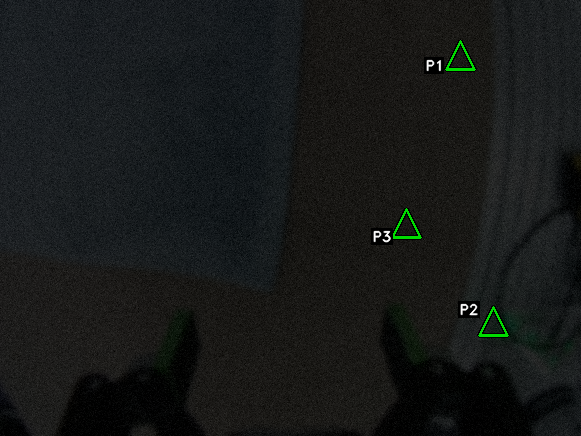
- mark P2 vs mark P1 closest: mark P1
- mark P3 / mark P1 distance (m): 0.126
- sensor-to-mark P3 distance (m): 0.225
